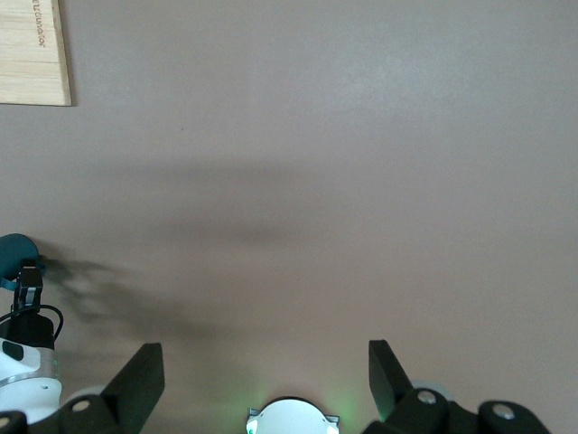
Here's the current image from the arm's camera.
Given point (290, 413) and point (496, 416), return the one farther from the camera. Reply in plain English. That would be point (290, 413).
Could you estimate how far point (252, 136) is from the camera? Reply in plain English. It's 56 centimetres away.
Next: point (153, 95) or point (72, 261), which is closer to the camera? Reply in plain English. Point (153, 95) is the nearer one.
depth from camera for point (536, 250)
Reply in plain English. Approximately 57 centimetres.
